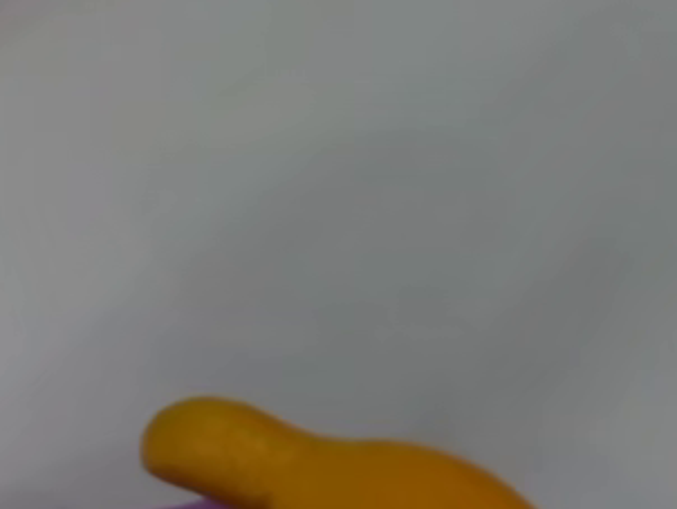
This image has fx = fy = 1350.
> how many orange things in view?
There is one orange thing.
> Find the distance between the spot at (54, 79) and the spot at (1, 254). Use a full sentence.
The real-world distance between the spot at (54, 79) and the spot at (1, 254) is approximately 7 centimetres.
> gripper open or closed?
can't tell from this view
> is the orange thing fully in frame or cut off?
cut off at the bottom
